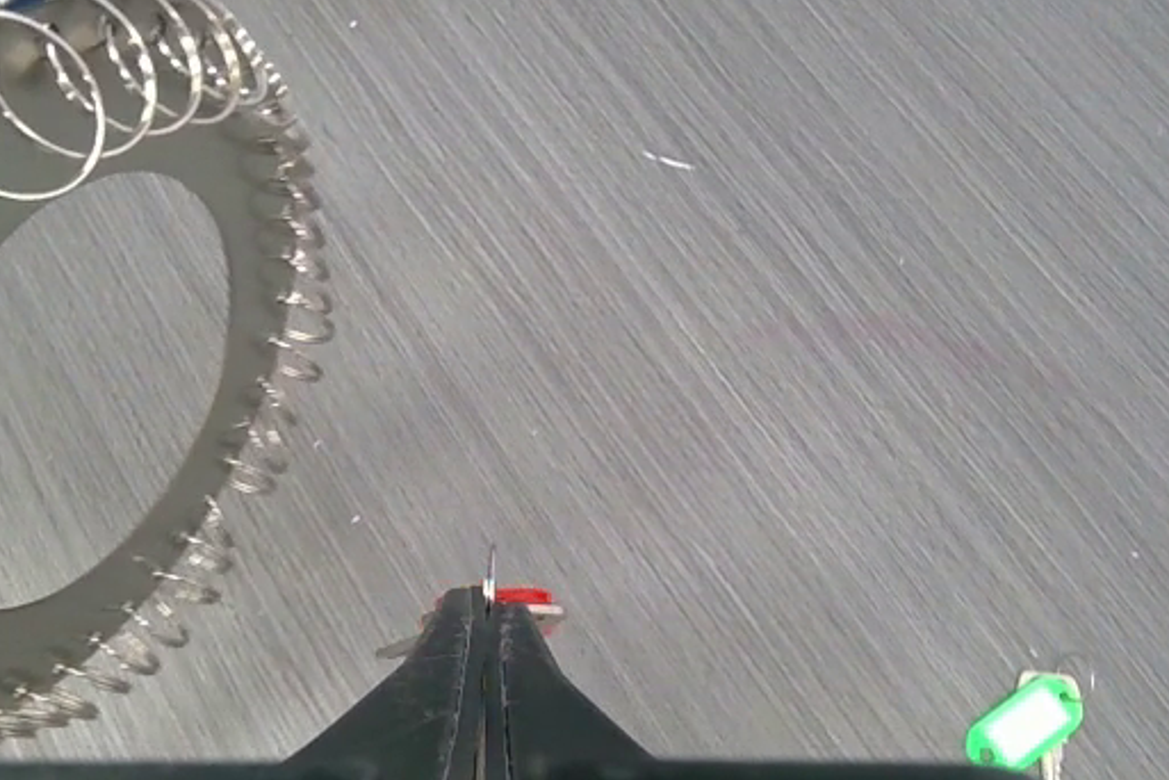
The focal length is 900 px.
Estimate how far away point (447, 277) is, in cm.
37.3
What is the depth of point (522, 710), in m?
0.094
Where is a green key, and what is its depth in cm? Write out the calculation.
Location: (1040, 715)
Endpoints: (1003, 701), (1053, 751)
Size in the image = √((1053 − 1003)² + (751 − 701)²) = 71 px
Physical size ≈ 2.4 cm
Distance = focal length × physical size / size in the image = 900 × 2.4 / 71 = 30.4 cm
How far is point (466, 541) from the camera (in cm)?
34.0
